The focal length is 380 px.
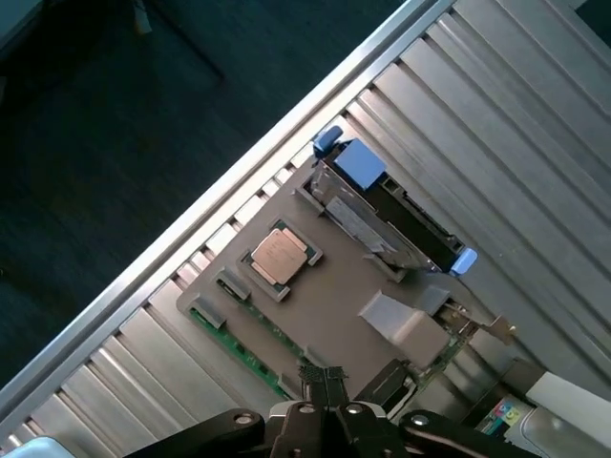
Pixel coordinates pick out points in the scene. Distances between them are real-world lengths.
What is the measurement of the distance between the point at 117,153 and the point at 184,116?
0.803 ft

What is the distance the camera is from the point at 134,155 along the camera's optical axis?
120.8cm

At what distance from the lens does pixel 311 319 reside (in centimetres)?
36.9

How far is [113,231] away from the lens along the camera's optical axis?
1190 millimetres

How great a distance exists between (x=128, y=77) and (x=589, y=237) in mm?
1316

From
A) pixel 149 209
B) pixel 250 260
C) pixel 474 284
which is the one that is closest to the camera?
pixel 250 260

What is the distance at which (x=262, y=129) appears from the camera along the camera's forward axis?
48.30 inches

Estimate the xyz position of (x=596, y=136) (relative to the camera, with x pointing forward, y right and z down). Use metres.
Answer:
(0.398, 0.312, -0.103)

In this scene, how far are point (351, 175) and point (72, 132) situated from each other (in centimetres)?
129.2

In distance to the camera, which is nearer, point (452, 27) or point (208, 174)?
point (452, 27)

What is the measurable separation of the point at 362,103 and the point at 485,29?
0.158 metres

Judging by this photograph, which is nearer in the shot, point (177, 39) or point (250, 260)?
point (250, 260)

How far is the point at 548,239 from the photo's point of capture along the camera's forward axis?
1.283ft

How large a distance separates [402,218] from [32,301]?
1335mm

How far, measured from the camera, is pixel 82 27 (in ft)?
4.036

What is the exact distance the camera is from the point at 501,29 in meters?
0.400

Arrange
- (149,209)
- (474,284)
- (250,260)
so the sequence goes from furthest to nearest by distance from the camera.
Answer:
(149,209), (474,284), (250,260)

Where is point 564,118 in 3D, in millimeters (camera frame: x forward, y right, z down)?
(397, 278, -123)

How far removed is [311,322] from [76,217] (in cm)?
111.1

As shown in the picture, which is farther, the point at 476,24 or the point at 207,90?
the point at 207,90

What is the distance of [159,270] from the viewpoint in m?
0.376

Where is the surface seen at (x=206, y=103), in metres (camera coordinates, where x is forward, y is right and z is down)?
(1.227, -0.321, -0.426)

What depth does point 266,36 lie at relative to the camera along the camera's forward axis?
1251 mm
